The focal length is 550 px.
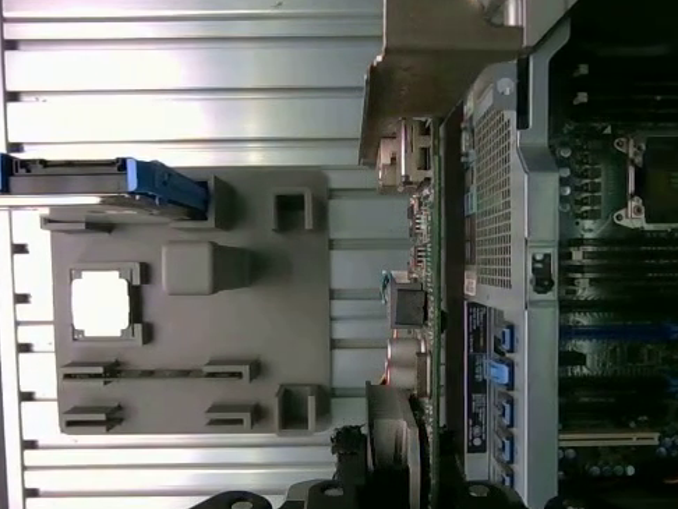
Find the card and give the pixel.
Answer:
(426, 271)

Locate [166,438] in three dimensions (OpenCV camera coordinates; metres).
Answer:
(-0.140, 0.150, 0.444)

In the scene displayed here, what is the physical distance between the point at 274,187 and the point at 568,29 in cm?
23.7

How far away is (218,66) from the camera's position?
444mm

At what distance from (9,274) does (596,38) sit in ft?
1.57

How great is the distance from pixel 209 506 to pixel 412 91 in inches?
3.65

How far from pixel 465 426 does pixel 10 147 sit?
1.389 ft

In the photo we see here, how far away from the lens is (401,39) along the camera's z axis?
102mm

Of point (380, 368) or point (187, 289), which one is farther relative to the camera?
point (380, 368)

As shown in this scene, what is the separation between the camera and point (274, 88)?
442mm

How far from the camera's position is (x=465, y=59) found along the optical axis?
10.5 centimetres

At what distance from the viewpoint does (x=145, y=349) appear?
0.44 metres

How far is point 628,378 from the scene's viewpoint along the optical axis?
1.343 feet

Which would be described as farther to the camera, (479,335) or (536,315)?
(479,335)

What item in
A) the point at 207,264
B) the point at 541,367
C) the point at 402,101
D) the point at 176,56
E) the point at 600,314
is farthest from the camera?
the point at 176,56

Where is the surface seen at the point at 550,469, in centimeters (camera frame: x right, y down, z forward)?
(10.7, 10.8, 26.5)

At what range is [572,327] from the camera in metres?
0.41

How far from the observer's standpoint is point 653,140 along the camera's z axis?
40.9 cm
